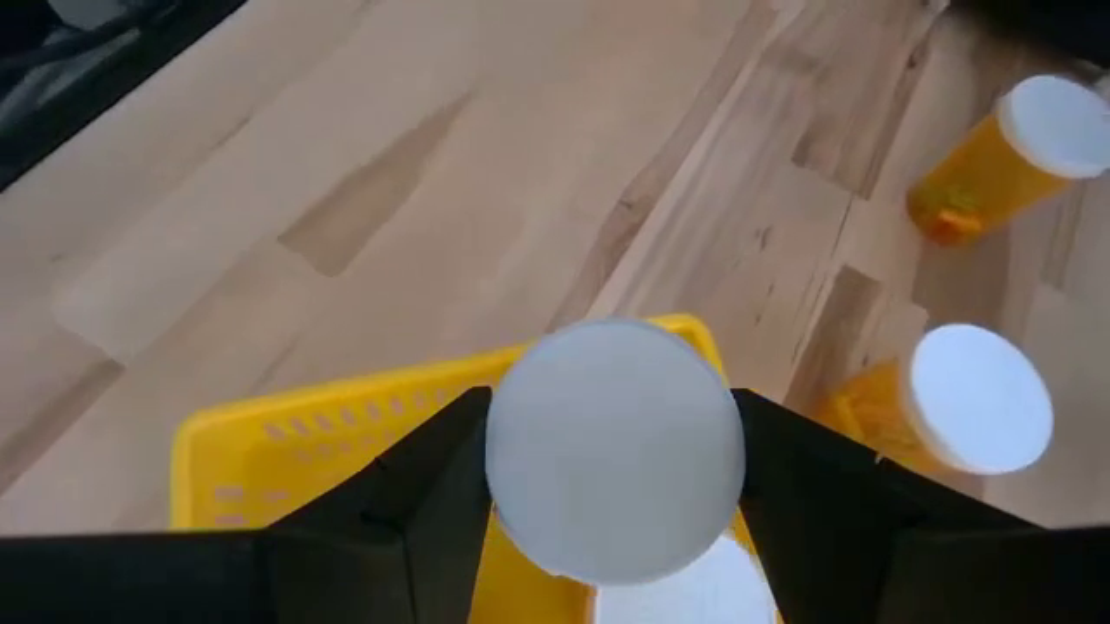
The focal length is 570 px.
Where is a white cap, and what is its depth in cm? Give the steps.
Pixel: (977, 392)
Edges: (908, 367), (1049, 438)
Apparent size = √((1049 - 908)² + (438 - 367)²) = 158 px
True size ≈ 4.6 cm
Depth = focal length × true size / apparent size = 570 × 4.6 / 158 = 16.6 cm
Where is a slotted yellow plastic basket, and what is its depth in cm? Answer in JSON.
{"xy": [267, 449], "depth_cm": 18.0}
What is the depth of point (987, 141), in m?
0.230
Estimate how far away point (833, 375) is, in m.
0.237
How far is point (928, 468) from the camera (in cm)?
17.5
